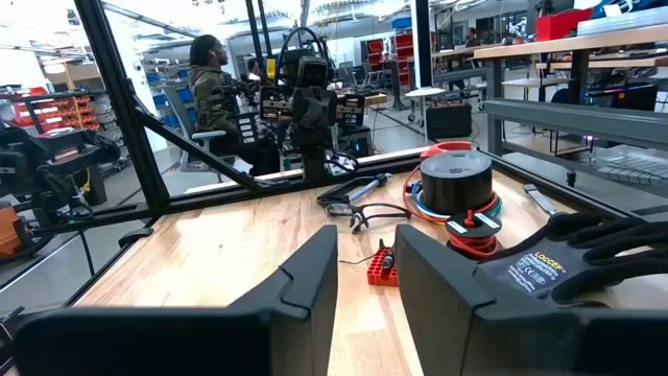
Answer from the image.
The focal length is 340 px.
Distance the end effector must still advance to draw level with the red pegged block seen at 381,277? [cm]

23.5 centimeters

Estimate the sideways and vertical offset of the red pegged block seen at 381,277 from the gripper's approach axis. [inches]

Right 1.8 inches / down 7.2 inches

